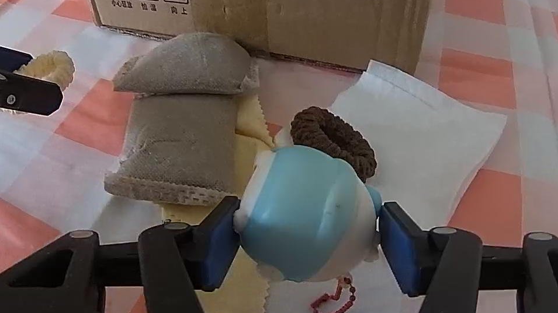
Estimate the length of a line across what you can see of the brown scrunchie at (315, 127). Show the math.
Physical span ≈ 4.8 cm
Edges: (293, 118), (376, 163)
Span in pixels = √((376 - 293)² + (163 - 118)²) = 94 px
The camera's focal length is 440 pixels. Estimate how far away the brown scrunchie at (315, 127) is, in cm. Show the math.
Distance = focal length × physical span / span in pixels = 440 × 4.8 / 94 = 22.5 cm
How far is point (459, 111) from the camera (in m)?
0.266
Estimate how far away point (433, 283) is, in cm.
7.2
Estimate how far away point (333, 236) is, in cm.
11.1
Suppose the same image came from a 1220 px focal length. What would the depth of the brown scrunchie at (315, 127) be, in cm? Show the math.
Distance = focal length × physical span / span in pixels = 1220 × 4.8 / 94 = 62.3 cm
